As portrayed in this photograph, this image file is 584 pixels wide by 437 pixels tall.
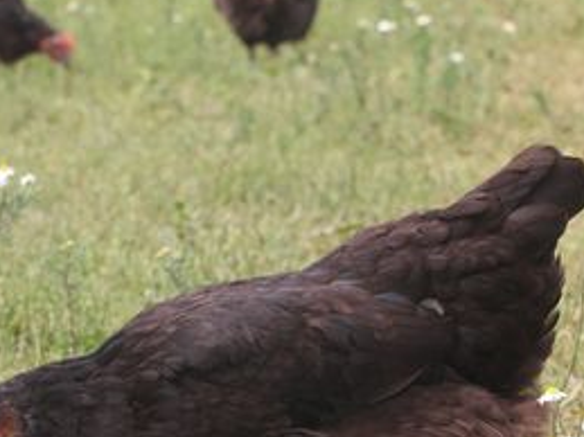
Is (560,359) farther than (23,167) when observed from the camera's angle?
No

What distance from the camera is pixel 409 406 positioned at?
13.1ft

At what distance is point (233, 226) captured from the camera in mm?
6926

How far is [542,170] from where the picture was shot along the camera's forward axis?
4212 millimetres

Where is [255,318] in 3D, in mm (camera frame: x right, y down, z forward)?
(-83, 232, 3986)

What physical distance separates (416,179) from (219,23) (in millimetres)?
3094

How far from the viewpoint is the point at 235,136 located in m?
8.25

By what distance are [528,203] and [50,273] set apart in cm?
242

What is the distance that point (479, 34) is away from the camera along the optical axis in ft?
33.3

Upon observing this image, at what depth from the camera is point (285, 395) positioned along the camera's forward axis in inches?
154

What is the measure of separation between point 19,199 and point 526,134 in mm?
3492

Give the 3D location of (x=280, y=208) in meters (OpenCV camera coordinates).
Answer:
(-0.05, -0.04, 7.32)

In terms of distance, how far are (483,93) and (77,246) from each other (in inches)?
135

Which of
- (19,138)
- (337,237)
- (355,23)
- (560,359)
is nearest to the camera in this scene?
(560,359)

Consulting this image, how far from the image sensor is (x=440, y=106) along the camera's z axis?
8.74m

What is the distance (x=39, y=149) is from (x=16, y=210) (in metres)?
2.06

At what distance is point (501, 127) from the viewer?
8638 millimetres

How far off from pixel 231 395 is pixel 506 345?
0.73 metres

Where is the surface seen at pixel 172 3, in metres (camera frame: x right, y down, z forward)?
(-0.73, -1.32, 10.62)

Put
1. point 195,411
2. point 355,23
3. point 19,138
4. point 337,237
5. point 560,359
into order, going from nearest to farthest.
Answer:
1. point 195,411
2. point 560,359
3. point 337,237
4. point 19,138
5. point 355,23

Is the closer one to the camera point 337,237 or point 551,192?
point 551,192

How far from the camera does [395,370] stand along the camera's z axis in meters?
4.00
